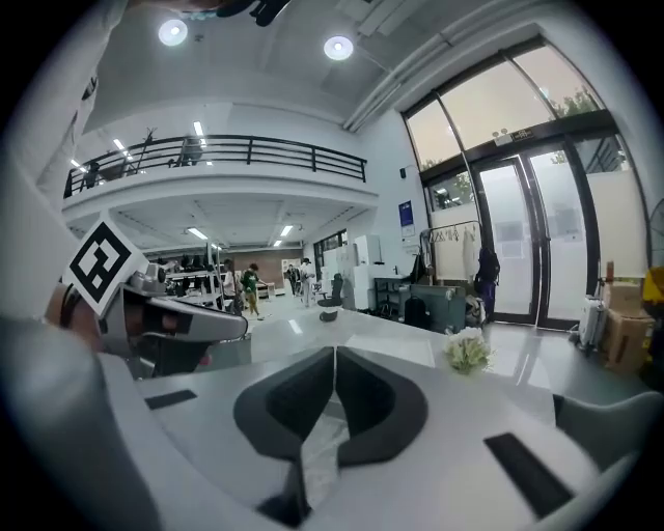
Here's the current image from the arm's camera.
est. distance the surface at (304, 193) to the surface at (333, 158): 1.4 metres
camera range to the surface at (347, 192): 3.1 metres
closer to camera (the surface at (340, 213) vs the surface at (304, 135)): the surface at (304, 135)
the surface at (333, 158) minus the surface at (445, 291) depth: 1.3 metres
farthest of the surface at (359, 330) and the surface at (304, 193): the surface at (304, 193)
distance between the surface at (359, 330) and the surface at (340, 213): 4.3 metres
